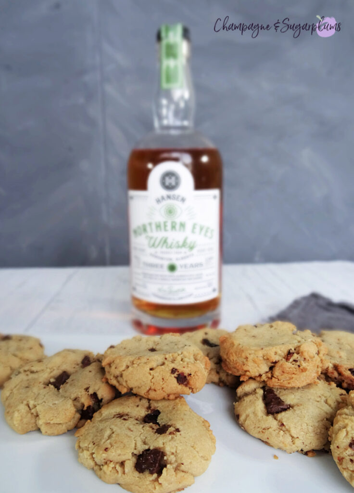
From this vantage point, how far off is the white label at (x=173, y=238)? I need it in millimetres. ~531 mm
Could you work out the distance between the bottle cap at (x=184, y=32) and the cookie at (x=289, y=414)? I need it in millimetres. ~306 mm
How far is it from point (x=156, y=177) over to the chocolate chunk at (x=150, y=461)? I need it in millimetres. ~244 mm
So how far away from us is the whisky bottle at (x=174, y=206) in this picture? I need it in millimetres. ~526 mm
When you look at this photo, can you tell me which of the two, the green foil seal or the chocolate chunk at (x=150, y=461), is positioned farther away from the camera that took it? the green foil seal
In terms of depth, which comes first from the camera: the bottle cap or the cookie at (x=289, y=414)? the cookie
